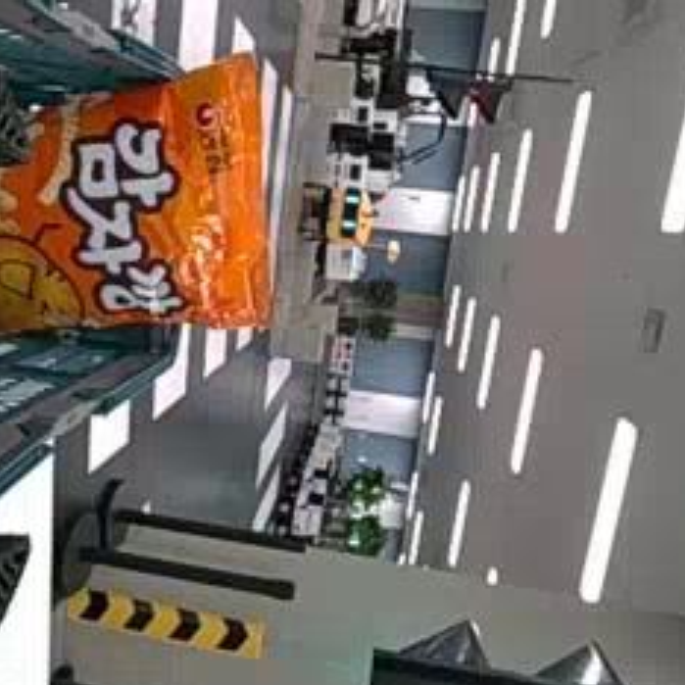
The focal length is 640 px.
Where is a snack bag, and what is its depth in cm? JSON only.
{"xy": [104, 236], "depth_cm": 38.1}
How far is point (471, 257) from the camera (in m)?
10.690
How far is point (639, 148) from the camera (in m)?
4.331
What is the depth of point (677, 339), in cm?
343.3
